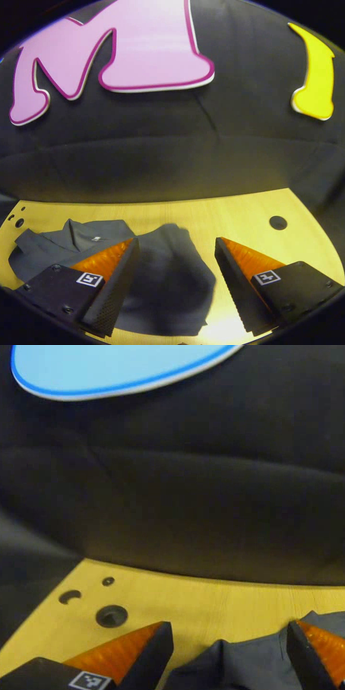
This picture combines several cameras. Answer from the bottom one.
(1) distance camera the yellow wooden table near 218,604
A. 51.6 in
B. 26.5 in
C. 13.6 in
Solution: C. 13.6 in
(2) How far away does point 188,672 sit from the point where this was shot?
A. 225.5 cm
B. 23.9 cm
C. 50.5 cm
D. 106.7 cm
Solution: B. 23.9 cm
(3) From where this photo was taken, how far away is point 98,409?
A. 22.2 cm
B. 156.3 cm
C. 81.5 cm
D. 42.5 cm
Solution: A. 22.2 cm
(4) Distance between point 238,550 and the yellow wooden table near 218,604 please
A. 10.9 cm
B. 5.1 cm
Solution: A. 10.9 cm
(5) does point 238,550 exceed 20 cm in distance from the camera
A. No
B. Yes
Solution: B. Yes
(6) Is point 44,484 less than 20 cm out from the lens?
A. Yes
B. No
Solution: B. No
